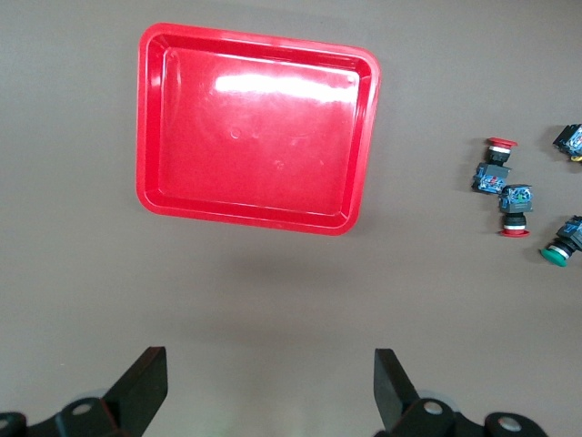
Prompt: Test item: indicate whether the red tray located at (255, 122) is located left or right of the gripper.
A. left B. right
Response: A

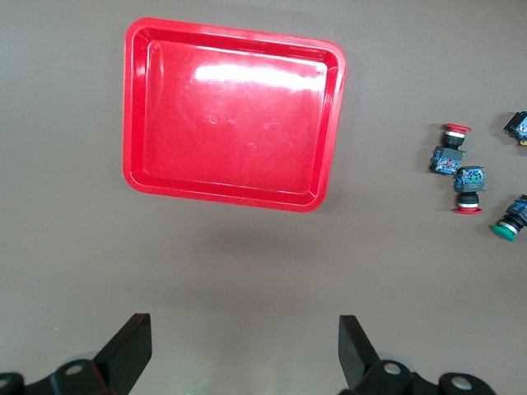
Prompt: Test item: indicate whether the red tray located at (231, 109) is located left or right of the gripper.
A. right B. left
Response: B

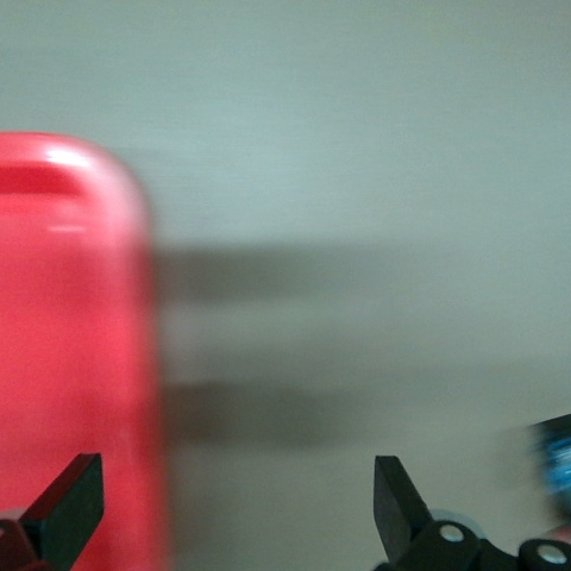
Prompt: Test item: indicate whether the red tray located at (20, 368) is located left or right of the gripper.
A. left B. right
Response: A

